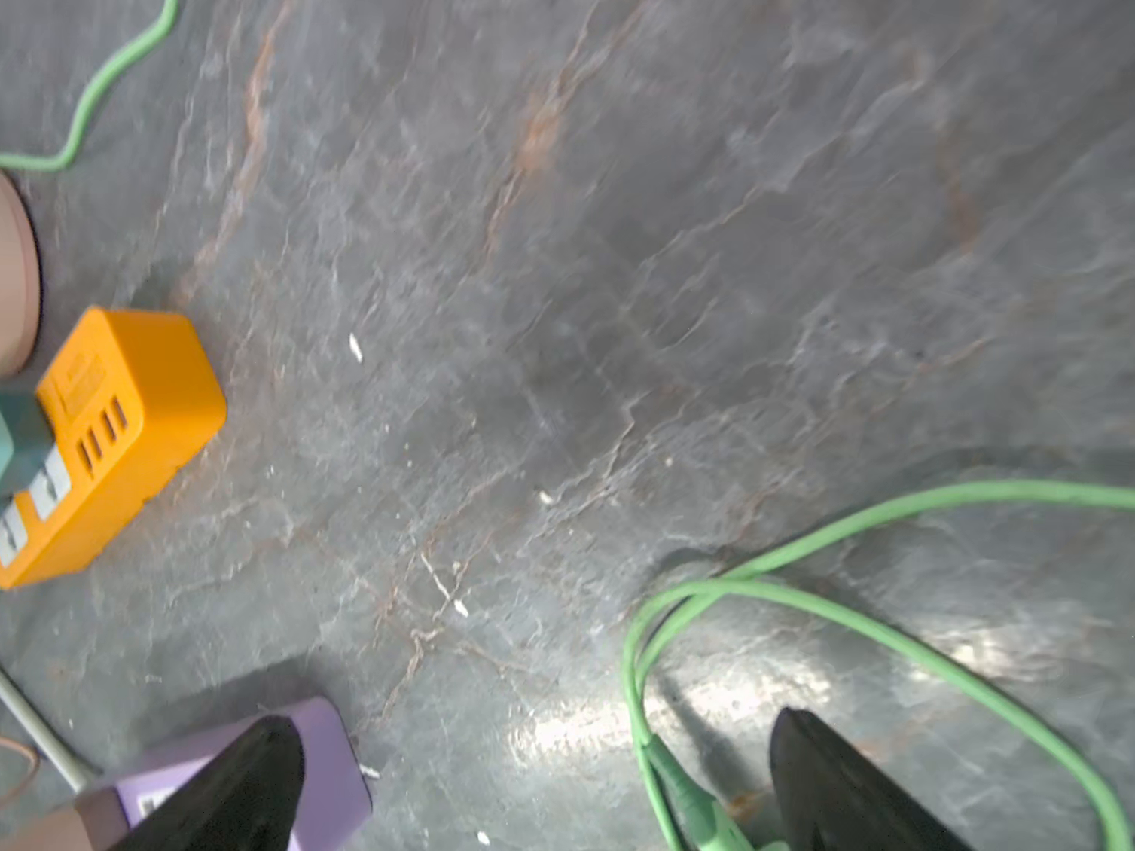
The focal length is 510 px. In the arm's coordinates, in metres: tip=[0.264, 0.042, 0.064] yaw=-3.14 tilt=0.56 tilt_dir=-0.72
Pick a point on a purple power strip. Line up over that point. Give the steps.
Purple power strip: pixel (332, 814)
Going straight down, the gripper lands at: (612, 615)
Offset right in the image: about -0.098 m
Offset up in the image: about -0.081 m
Image right, in the arm's axes = (cos(yaw), sin(yaw)) = (cos(-3.14), sin(-3.14)) = (-1.000, -0.002)
Image up, in the arm's axes = (-sin(yaw), cos(yaw)) = (0.002, -1.000)
Move = offset right * image right + offset up * image up = -0.098 * (-1.000, -0.002) + (-0.081) * (0.002, -1.000) = (0.098, 0.081) m
New position = tip + move = (0.264, 0.042) + (0.098, 0.081) = (0.362, 0.123) m
Length of the move = sqrt(0.098^2 + 0.081^2) = 0.127 m
Lined up to begin with (within 0.02 m)? 0.127 >= 0.02, so no
